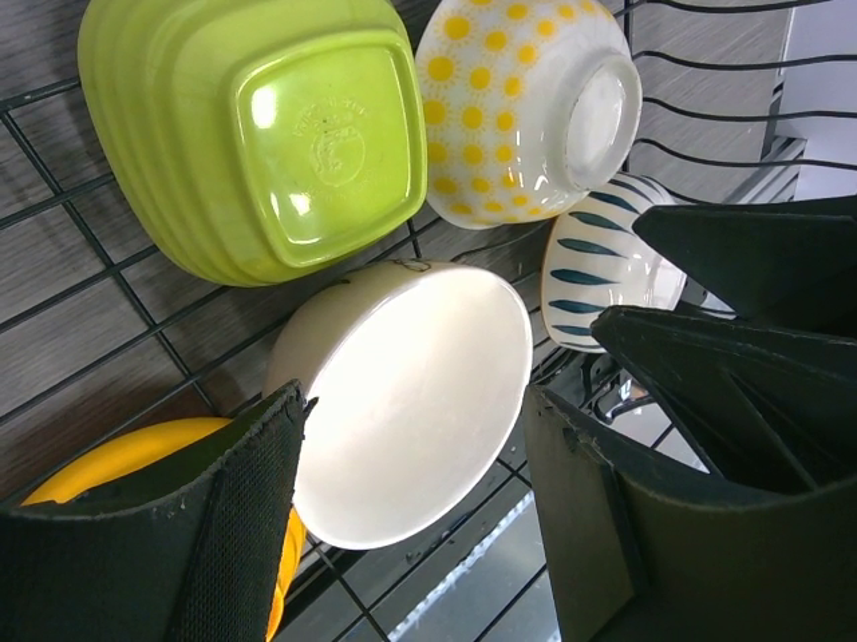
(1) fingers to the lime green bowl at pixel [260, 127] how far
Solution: About 8.1 cm straight-line.
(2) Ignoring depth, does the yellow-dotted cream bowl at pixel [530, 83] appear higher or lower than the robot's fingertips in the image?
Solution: The yellow-dotted cream bowl at pixel [530, 83] is higher in the image.
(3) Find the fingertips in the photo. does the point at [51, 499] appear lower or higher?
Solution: In the photo, the point at [51, 499] appears lower than the fingertips.
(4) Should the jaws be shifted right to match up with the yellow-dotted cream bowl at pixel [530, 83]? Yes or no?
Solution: Yes.
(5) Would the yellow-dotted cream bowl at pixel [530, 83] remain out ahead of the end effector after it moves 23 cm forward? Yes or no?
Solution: No.
